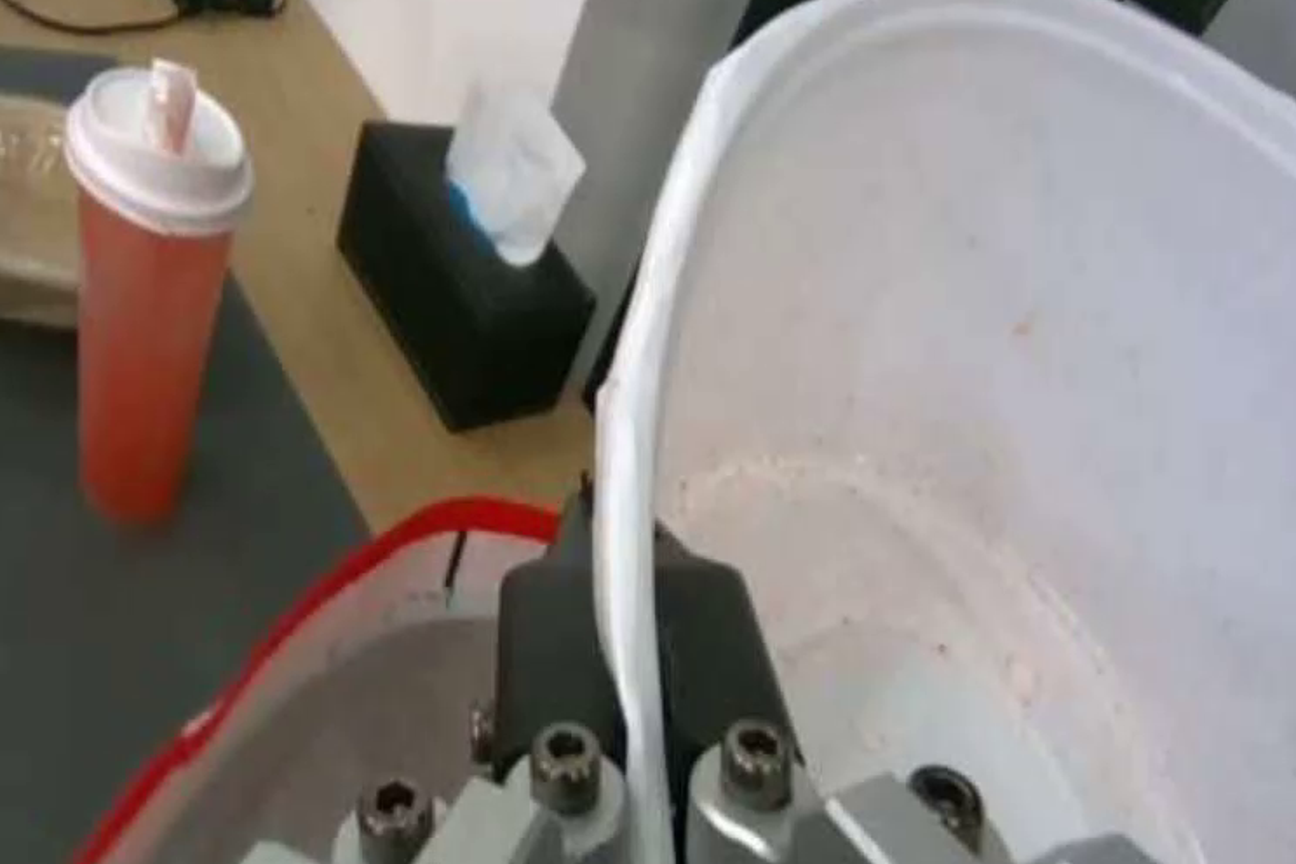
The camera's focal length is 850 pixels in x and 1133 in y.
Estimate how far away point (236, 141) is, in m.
0.436
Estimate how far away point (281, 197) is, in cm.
78.1
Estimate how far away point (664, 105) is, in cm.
87.9
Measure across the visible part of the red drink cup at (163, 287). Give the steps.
Physical size: about 19.3 cm
Edge pixels: (158, 143), (173, 507)
Apparent size = sqrt((173 - 158)^2 + (507 - 143)^2) = 364 px
